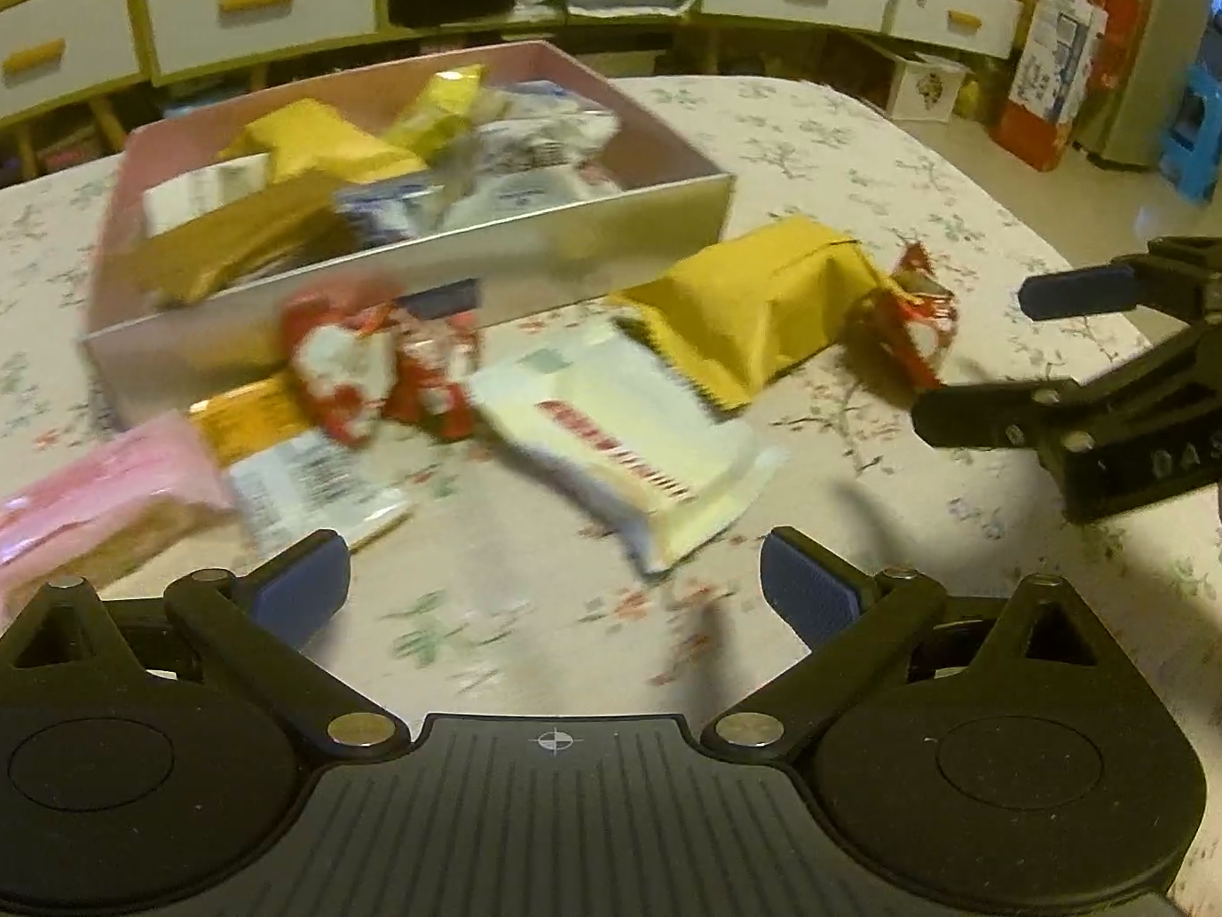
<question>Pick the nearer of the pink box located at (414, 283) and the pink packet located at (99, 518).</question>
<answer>pink packet</answer>
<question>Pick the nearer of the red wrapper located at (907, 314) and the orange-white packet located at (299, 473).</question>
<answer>orange-white packet</answer>
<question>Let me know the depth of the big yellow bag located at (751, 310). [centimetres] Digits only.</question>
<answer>20.6</answer>
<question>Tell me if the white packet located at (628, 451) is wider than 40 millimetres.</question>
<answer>Yes.</answer>
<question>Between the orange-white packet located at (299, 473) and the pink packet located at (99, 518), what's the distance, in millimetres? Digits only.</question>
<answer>65</answer>
